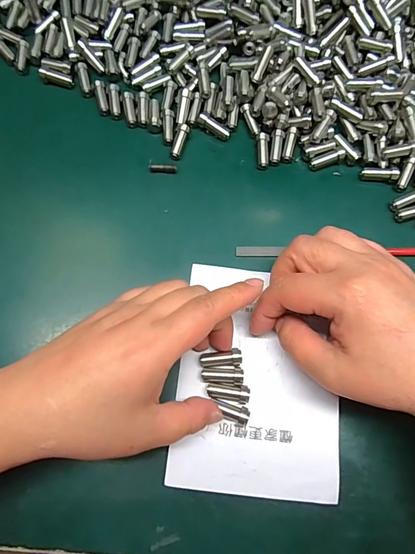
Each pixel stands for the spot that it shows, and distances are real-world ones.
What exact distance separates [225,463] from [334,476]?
6.7cm

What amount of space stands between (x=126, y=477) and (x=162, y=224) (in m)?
0.168

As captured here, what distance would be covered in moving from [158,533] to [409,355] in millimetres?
172

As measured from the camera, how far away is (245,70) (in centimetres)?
30.2

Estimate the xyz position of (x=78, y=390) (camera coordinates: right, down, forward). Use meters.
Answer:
(-0.062, 0.054, 0.180)

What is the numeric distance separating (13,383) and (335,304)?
0.544 ft

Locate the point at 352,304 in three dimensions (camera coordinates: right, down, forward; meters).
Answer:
(0.072, 0.014, 0.188)

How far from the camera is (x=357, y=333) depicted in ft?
0.621

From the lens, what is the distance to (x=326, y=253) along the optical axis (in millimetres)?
213

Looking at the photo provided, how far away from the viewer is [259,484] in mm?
226

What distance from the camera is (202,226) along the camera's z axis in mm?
279

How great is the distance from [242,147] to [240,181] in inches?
1.16

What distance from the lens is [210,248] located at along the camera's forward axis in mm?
274

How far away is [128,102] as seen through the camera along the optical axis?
0.990 feet

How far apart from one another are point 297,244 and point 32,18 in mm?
302

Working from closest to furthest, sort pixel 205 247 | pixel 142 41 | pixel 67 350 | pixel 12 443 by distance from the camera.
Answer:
pixel 12 443 → pixel 67 350 → pixel 205 247 → pixel 142 41

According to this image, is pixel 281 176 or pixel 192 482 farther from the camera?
pixel 281 176

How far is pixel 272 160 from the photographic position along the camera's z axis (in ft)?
0.956

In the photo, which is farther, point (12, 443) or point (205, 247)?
point (205, 247)

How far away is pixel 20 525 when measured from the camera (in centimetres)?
22.1

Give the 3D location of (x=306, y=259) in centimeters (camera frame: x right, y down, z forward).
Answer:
(5.7, -1.0, 21.9)

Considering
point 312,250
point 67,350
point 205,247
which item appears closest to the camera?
point 67,350

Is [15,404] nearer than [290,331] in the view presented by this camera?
Yes
